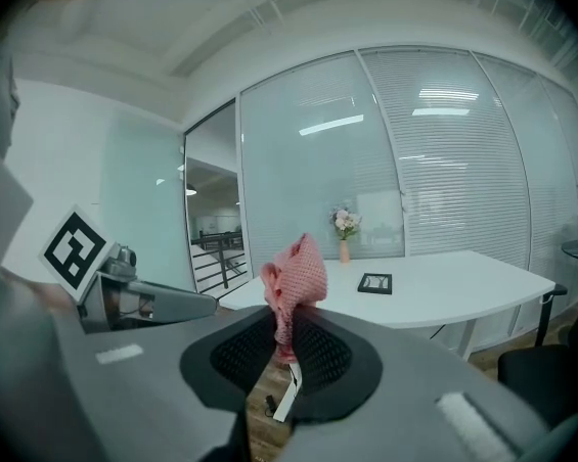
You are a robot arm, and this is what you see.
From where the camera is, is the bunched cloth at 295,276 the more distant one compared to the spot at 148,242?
no
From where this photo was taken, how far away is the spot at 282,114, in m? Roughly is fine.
around 1.00 meters
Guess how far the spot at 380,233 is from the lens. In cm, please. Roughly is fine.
around 83 centimeters
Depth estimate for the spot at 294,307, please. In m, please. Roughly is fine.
around 0.10 meters
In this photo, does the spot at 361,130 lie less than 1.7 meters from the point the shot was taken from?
yes
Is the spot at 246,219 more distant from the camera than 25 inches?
yes
